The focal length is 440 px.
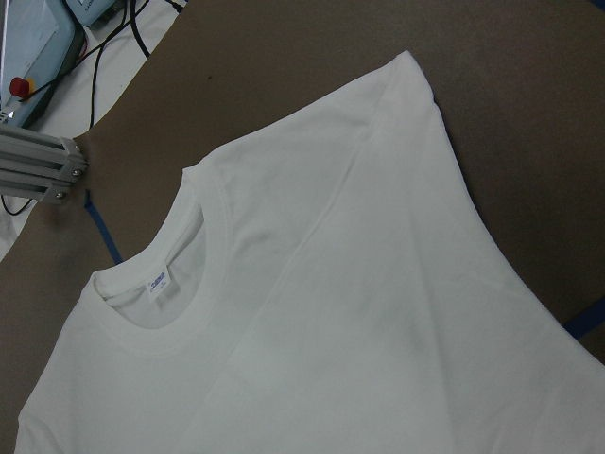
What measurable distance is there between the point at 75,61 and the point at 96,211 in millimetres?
339

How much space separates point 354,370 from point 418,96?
0.604ft

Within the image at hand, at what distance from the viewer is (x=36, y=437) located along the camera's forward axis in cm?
46.1

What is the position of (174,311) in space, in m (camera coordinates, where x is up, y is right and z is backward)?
(-0.075, -0.113, -0.381)

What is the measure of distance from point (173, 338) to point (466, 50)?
1.041 feet

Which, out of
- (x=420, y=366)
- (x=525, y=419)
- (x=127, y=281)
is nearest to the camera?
(x=525, y=419)

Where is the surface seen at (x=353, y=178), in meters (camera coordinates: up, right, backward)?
(0.033, 0.035, -0.306)

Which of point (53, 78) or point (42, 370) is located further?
point (53, 78)

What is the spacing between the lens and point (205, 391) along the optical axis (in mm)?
356

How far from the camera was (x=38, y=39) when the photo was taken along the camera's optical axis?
67.0 cm

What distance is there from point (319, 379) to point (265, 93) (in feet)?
0.74

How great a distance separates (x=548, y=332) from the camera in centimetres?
23.3

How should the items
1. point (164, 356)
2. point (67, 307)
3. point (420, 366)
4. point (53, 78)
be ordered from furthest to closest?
point (53, 78) > point (67, 307) > point (164, 356) > point (420, 366)

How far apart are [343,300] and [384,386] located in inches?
2.40

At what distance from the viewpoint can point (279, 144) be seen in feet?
1.12

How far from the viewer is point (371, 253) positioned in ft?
0.96

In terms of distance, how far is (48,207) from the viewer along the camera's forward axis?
18.84 inches

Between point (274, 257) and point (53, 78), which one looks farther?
point (53, 78)

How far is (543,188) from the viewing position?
0.826 ft

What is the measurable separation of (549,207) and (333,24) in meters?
0.20

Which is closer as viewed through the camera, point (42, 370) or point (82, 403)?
point (82, 403)

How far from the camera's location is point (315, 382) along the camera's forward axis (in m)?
0.31

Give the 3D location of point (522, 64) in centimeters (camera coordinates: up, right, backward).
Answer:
(9.7, 13.2, -26.3)
